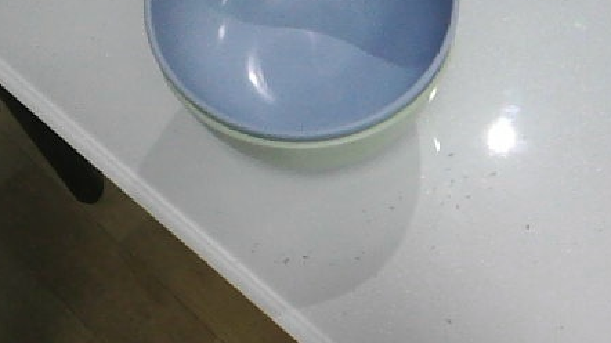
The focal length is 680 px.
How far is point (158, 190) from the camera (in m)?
0.340
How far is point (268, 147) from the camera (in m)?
0.295
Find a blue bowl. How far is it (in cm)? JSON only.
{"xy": [299, 18], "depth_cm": 36.3}
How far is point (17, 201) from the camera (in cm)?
121.5
